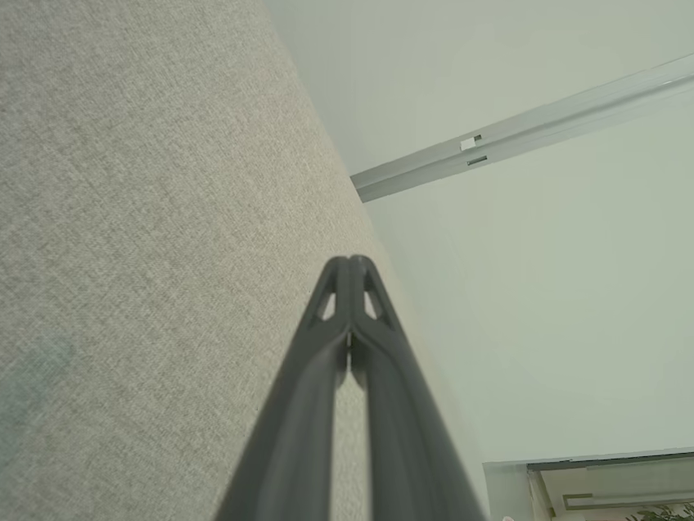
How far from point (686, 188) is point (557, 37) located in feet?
1.203

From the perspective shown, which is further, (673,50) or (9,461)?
(673,50)

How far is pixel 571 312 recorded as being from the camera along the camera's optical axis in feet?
2.976

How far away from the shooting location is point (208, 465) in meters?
0.174

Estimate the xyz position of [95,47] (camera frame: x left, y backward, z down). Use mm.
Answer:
(110, -164, -94)

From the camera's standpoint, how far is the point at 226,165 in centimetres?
22.7

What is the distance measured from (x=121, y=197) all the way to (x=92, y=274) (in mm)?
36

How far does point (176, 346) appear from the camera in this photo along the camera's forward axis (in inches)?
6.75

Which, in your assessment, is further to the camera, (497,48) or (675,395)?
(675,395)

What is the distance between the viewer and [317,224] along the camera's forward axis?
317 millimetres

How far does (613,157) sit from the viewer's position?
2.275 ft

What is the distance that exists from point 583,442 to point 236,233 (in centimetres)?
131.7

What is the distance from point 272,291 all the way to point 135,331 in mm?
94

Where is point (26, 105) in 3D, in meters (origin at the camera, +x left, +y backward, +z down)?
(0.115, -0.133, -0.055)

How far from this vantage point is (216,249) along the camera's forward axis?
20.4 centimetres

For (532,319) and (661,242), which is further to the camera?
(532,319)

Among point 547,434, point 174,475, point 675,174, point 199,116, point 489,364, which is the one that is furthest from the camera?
point 547,434

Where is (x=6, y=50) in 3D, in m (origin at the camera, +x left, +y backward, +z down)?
(0.121, -0.130, -0.074)

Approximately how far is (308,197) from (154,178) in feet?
0.491

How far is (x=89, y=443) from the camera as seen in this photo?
0.133 meters

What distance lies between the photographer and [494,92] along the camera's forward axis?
25.68 inches

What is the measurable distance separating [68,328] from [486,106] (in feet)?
2.265

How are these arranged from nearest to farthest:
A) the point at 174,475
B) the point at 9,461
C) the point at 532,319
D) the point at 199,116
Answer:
the point at 9,461, the point at 174,475, the point at 199,116, the point at 532,319
